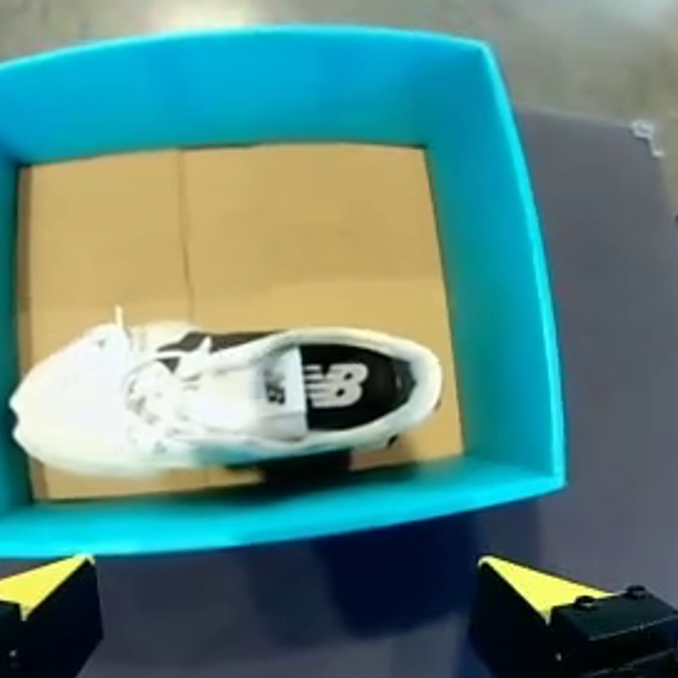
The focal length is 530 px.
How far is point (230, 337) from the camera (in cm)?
33.1
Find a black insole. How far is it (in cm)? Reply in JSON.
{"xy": [357, 385], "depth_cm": 36.1}
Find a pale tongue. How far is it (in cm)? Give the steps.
Location: (257, 400)
Endpoints: (190, 392), (302, 392)
Size in pixels = 302 − 190 = 112 px
Real size ≈ 6.6 cm
Depth = focal length × real size ÷ size in pixels = 530 × 6.6 ÷ 112 = 31.2 cm
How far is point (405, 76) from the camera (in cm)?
32.9
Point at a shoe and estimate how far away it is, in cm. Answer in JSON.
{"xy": [140, 400], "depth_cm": 30.4}
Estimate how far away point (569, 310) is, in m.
0.440
